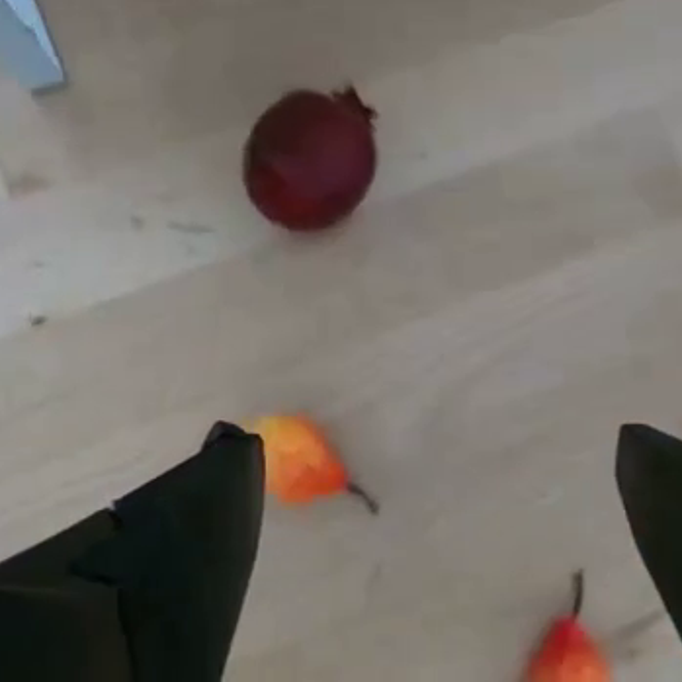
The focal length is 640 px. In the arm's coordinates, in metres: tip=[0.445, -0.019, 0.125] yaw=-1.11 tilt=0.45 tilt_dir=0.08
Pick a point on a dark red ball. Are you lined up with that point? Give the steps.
Dark red ball: pixel (311, 159)
Where the gripper would land: (348, 411)
Offset right in the image ≈ -0.016 m
Offset up in the image ≈ 0.082 m
Image right, in the arm's axes = (cos(yaw), sin(yaw)) = (cos(-1.11), sin(-1.11)) = (0.445, -0.896)
Image up, in the arm's axes = (-sin(yaw), cos(yaw)) = (0.896, 0.445)
Move = offset right × image right + offset up × image up = -0.016 × (0.445, -0.896) + 0.082 × (0.896, 0.445) = (0.066, 0.051) m
New position = tip + move = (0.445, -0.019) + (0.066, 0.051) = (0.511, 0.032) m
Length of the move = √(0.066² + 0.051²) = 0.083 m
Lined up (within 0.02 m)? 0.083 ≥ 0.02, so no
